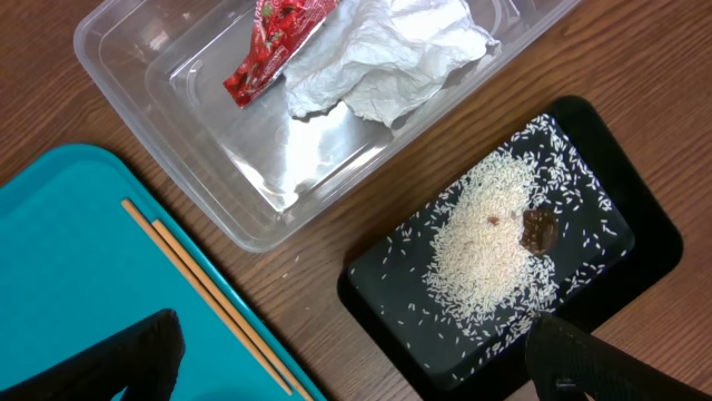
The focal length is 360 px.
### I wonder which is closer to the gripper fingertips, the red wrapper or the black tray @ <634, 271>.
Closer one's the red wrapper.

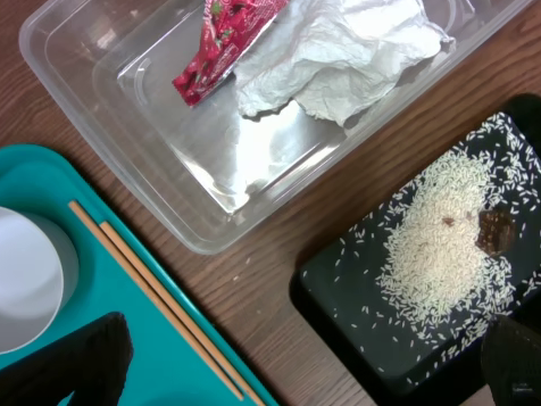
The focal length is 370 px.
### I wonder which is closer to the gripper fingertips, the smaller white dish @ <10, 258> or the red wrapper.
Closer one's the red wrapper.

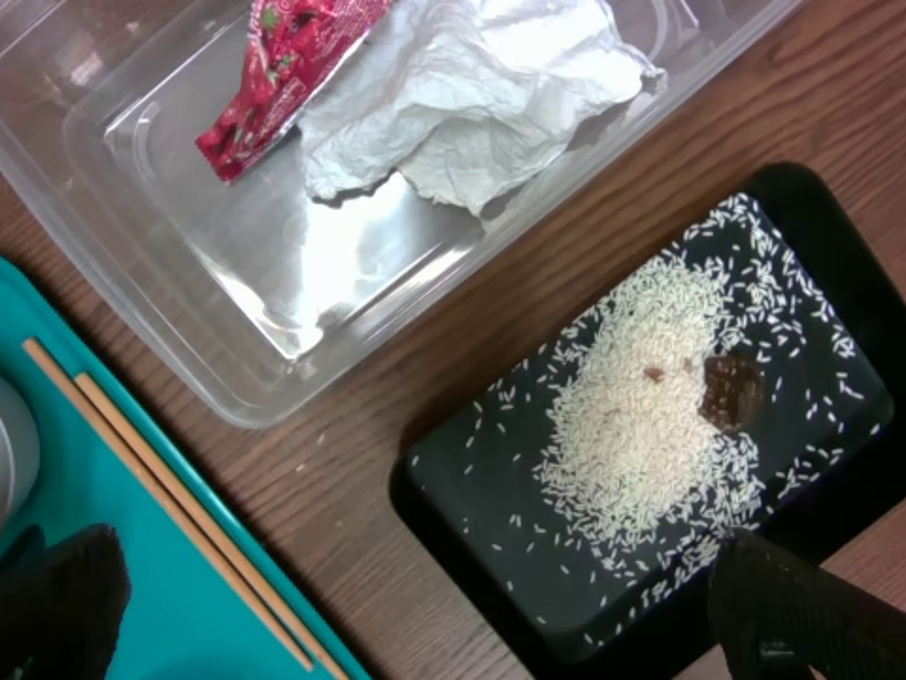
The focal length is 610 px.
### I wonder which is closer to the gripper fingertips, the chopstick @ <53, 371> or the black tray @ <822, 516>.
Closer one's the chopstick.

